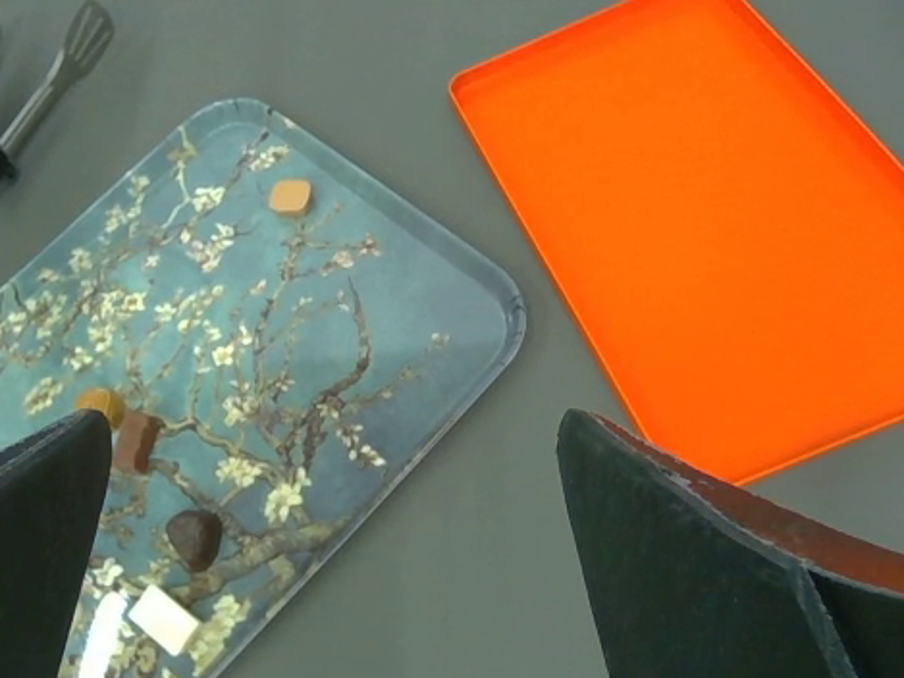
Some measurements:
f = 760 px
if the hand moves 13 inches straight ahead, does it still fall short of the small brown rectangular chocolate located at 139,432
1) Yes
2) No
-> 2
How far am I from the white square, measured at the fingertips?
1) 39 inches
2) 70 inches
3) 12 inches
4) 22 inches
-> 3
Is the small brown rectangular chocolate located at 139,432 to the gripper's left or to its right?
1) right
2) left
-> 2
